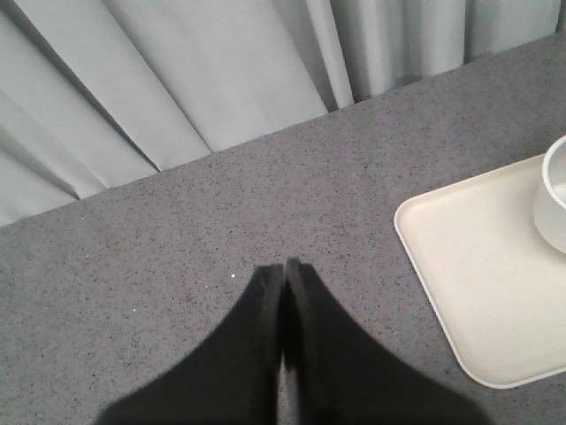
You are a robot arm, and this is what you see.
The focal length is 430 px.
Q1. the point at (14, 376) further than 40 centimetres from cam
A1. Yes.

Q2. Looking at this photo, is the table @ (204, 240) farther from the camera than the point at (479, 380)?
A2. Yes.

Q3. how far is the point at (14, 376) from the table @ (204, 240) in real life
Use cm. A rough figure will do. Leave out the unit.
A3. 28

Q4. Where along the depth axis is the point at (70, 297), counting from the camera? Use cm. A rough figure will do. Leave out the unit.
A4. 58

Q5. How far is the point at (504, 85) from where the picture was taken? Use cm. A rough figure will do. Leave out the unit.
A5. 60

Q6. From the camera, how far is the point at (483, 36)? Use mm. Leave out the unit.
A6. 652

